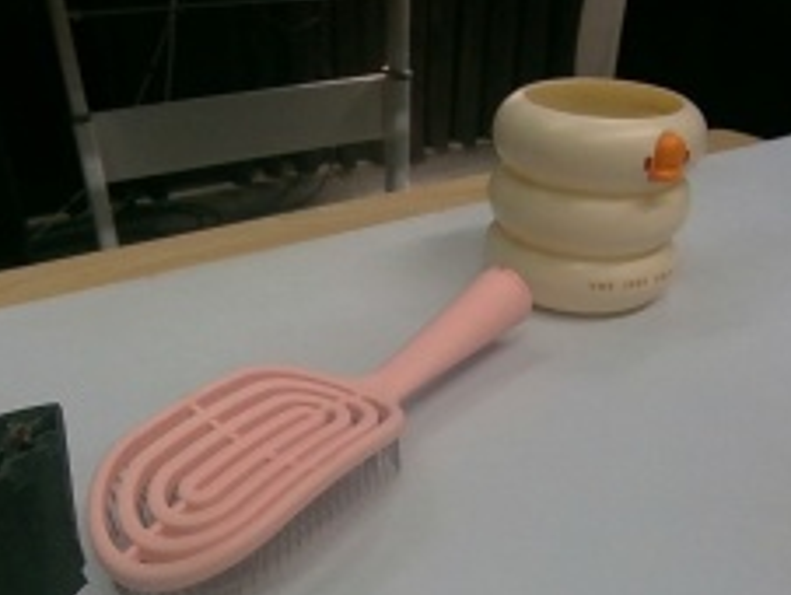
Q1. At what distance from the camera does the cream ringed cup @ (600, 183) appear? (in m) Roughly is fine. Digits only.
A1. 0.35

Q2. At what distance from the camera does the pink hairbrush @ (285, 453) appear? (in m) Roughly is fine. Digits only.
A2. 0.25

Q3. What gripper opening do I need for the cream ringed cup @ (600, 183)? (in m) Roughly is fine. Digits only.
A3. 0.10

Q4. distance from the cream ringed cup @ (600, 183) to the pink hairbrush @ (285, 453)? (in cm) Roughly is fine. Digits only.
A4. 20

